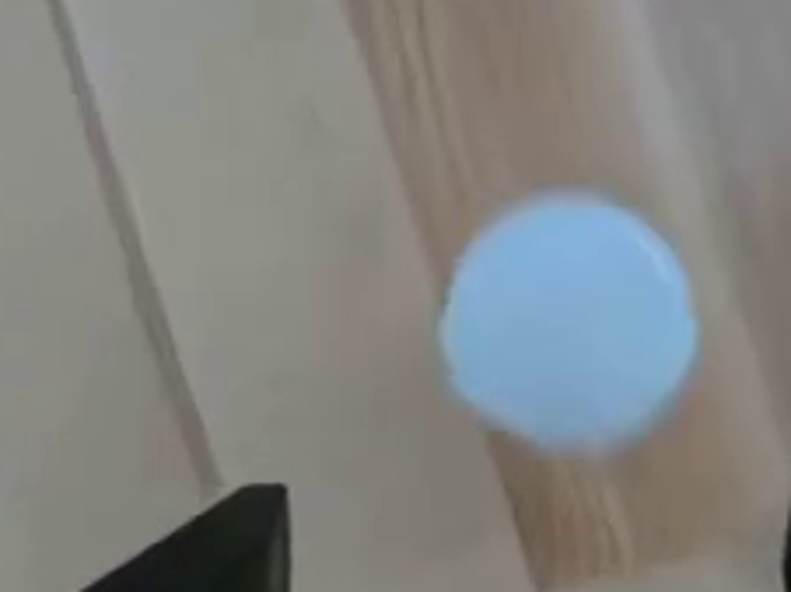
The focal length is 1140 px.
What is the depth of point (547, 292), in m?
0.118
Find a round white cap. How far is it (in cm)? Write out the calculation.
Pixel: (568, 317)
Opposite edges: (453, 270), (687, 374)
Size in the image = sqrt((687 - 453)^2 + (374 - 270)^2) = 256 px
Real size: about 2.6 cm
Depth = focal length * real size / size in the image = 1140 * 2.6 / 256 = 11.6 cm
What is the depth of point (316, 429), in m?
0.184
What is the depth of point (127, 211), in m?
0.185
